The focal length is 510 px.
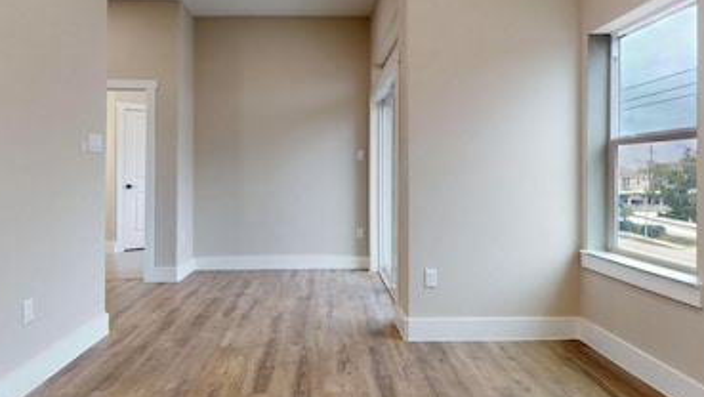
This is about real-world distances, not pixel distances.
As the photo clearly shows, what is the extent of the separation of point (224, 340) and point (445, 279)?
1435 millimetres

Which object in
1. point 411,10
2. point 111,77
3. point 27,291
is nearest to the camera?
point 27,291

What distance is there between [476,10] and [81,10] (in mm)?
2344

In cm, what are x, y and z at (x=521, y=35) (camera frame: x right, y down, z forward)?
(105, -102, 315)

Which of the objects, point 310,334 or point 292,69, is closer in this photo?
point 310,334

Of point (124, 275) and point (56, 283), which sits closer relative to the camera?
point (56, 283)

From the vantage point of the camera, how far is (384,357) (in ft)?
9.73

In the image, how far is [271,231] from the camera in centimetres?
562

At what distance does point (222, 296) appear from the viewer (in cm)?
439

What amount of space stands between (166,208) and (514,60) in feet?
11.5

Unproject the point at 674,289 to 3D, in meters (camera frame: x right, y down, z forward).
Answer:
(1.45, 0.40, 2.39)

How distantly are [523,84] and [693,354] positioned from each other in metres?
1.67

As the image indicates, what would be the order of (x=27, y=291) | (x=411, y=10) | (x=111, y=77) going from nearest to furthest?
(x=27, y=291)
(x=411, y=10)
(x=111, y=77)

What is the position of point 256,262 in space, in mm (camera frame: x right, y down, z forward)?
(-1048, 683, 5600)

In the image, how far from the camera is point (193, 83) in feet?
17.9

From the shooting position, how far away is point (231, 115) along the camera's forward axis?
18.1ft

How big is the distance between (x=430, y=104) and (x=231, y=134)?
3.00 metres

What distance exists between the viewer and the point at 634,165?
2916mm

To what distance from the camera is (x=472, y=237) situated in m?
3.21

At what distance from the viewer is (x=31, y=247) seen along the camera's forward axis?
2.45m

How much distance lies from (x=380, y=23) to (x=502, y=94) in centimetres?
188

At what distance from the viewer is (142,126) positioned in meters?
7.16

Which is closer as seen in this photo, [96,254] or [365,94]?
[96,254]
